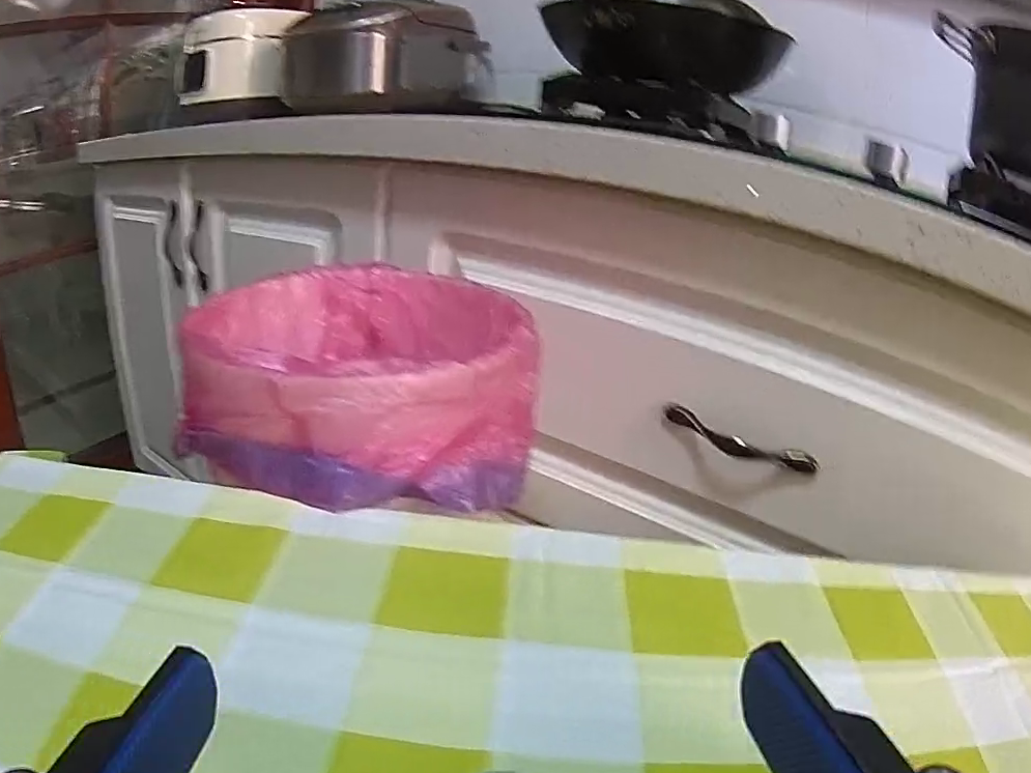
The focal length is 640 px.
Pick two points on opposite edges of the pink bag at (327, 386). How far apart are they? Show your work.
True span ≈ 21.2 cm
Opposite edges: (185, 385), (537, 388)
Apparent span = √((537 − 185)² + (388 − 385)²) = 352 px
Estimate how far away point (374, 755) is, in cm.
21.1
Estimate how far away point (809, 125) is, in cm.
75.9
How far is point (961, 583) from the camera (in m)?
0.306
